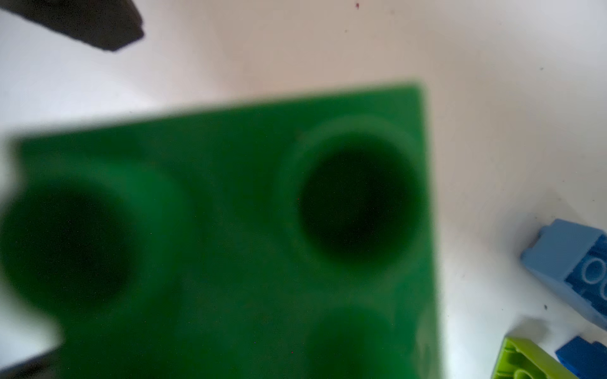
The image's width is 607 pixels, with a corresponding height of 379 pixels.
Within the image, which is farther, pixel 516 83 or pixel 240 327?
pixel 516 83

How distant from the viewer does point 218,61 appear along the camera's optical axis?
0.099 meters

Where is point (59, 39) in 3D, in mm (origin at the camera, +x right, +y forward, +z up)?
(-107, 92, 59)

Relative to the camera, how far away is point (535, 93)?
11.6cm

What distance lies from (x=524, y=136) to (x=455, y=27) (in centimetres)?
6.8

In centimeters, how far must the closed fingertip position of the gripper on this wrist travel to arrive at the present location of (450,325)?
9.6

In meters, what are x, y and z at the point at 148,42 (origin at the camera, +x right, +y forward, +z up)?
(-0.071, 0.095, 0.060)

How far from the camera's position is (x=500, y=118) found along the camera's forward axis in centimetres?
11.6

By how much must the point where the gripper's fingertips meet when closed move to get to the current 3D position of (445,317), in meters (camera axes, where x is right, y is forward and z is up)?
(0.082, 0.032, -0.023)

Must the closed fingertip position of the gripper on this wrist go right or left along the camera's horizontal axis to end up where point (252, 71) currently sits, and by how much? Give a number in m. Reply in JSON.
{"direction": "left", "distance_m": 0.026}

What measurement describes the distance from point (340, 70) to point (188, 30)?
7.2 cm

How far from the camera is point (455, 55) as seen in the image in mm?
109

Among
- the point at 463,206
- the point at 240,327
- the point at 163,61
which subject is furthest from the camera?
the point at 463,206

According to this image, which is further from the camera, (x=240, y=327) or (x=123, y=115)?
(x=123, y=115)

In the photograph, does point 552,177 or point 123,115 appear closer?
point 123,115

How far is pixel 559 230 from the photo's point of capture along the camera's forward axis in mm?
114

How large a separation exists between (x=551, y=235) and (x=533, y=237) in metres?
0.011

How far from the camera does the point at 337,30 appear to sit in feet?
0.335

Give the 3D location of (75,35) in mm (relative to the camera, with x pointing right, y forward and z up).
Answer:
(-71, 65, 43)

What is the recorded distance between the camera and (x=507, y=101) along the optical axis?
115 mm

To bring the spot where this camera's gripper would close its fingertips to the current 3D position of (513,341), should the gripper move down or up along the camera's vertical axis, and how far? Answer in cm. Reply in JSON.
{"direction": "down", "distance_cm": 3.8}

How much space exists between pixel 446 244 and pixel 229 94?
0.139 m

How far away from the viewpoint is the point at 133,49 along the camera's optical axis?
9.5cm

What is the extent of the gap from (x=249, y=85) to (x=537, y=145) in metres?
0.160

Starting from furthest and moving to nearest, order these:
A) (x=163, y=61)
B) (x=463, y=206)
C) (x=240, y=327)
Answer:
(x=463, y=206) > (x=163, y=61) > (x=240, y=327)

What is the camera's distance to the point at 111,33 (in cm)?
7.3

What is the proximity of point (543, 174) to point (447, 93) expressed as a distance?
7.4 centimetres
